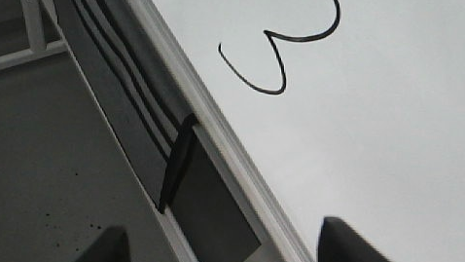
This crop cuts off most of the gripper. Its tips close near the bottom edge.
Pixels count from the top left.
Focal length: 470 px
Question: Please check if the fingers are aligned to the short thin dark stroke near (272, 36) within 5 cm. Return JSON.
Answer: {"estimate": true}

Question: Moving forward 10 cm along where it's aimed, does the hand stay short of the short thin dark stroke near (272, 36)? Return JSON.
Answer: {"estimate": true}

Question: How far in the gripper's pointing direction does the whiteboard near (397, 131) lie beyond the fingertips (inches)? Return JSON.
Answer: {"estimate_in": 6.1}

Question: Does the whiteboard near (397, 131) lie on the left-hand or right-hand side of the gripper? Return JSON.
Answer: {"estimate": "right"}

